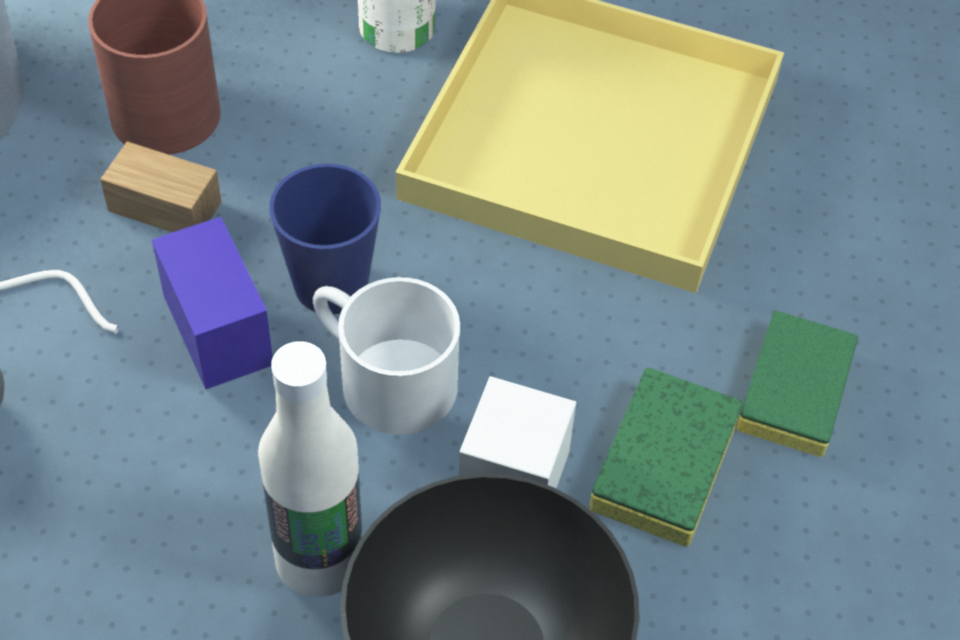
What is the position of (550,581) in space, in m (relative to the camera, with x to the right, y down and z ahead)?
(0.047, 0.174, 1.060)

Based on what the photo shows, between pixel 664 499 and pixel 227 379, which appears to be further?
pixel 227 379

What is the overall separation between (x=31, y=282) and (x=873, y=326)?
0.642 meters

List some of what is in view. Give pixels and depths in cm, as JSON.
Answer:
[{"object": "bottle", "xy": [309, 477], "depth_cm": 94.6}, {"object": "cup", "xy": [326, 219], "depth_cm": 120.3}]

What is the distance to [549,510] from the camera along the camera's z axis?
1050 millimetres

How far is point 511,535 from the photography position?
3.496 ft

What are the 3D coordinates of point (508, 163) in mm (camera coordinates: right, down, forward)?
(23, -127, 1295)

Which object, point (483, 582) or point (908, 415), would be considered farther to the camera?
point (908, 415)

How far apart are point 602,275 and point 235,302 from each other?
290mm

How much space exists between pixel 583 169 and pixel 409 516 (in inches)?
14.89

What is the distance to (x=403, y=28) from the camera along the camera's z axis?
4.402 feet

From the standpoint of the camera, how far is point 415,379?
42.84 inches

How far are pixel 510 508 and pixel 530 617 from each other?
0.073 meters

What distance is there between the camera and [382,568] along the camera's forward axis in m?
1.036

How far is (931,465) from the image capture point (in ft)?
3.741

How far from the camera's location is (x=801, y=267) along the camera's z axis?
1.244 meters

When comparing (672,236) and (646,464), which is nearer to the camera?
(646,464)

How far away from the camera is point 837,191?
129.2 cm
